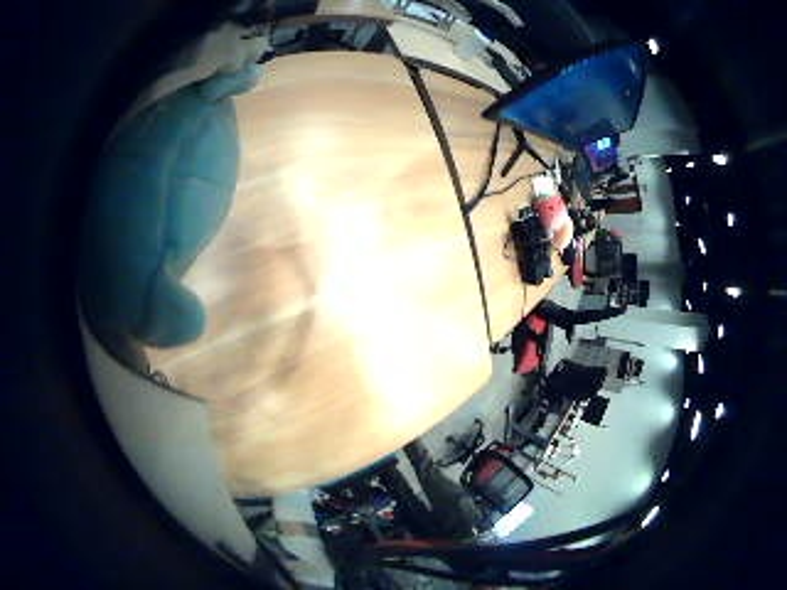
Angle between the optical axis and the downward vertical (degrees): 25
